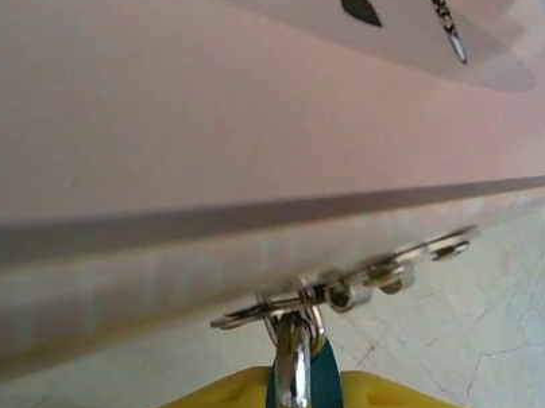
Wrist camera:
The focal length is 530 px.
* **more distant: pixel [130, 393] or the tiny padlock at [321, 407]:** pixel [130, 393]
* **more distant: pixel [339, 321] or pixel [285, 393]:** pixel [339, 321]
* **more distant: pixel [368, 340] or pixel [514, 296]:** pixel [514, 296]
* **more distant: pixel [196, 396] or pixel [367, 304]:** pixel [367, 304]
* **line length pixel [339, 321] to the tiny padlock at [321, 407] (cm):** 9.5
